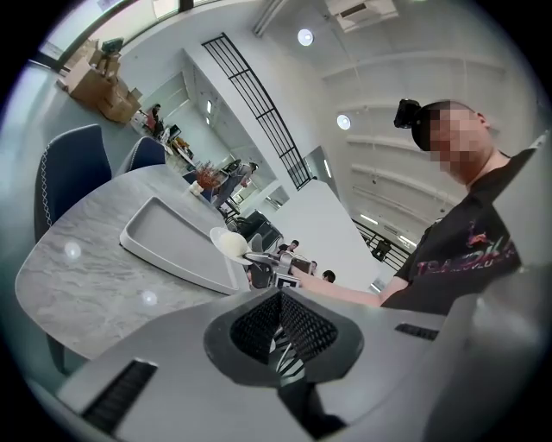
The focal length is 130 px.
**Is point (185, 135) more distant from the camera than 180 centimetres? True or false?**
True.

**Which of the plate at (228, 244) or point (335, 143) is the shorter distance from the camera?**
The plate at (228, 244).

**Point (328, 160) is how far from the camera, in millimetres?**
4914 millimetres.

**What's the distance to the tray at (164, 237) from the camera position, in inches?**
12.2 inches.

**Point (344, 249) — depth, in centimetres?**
269.1 centimetres.

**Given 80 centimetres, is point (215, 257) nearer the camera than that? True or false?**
True.

